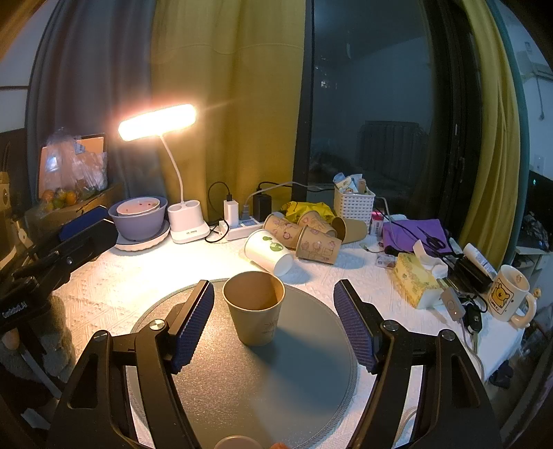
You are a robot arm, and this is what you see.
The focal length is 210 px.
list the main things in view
desk lamp, cups, round grey mat, white basket, purple cloth, bowl, mug, cables, curtains, gripper fingers
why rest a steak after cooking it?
Resting lets the juices settle back into the meat so fewer run out when you cut it.
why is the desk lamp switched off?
It isn't off, the desk lamp is lit.
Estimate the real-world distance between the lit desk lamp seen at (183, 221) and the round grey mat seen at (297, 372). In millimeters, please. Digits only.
441
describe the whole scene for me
A white table by a dark window holds a round grey mat with a tan cup standing on it, between black gripper fingers. More cups lie on their sides behind it, near a lit lamp and a white basket. The right side is cluttered with a purple cloth, cables and a patterned mug, and yellow and dark curtains hang behind.
